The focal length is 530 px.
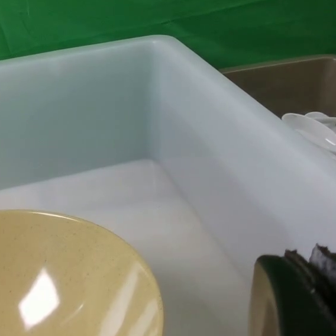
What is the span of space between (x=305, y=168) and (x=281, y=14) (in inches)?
13.51

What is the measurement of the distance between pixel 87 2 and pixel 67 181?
0.207 m

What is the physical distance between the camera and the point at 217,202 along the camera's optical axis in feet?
1.693

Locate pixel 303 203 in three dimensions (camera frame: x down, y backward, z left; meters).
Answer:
(0.024, -0.382, -0.092)

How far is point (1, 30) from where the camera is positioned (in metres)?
0.577

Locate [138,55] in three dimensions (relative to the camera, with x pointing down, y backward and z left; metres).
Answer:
(-0.124, -0.584, 0.033)

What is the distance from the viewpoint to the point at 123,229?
552 mm

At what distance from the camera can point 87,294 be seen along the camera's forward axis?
0.378 m

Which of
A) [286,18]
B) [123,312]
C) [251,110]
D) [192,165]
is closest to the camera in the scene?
[123,312]

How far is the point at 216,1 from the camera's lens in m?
0.628

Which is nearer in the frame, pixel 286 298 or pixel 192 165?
pixel 286 298

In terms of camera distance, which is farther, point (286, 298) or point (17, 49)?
point (17, 49)

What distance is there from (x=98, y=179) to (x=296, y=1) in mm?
314

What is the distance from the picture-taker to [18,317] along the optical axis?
1.274 ft

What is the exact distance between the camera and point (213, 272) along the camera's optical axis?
19.78 inches

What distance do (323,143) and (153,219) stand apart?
19.1 cm

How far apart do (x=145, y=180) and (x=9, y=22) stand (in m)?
0.238

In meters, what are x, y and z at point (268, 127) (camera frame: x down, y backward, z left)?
(-0.031, -0.414, -0.074)

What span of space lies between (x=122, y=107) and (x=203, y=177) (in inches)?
5.54

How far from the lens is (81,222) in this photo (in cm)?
39.0

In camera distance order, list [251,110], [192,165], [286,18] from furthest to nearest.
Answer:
[286,18], [192,165], [251,110]

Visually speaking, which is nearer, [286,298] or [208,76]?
[286,298]

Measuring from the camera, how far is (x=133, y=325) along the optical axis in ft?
1.098
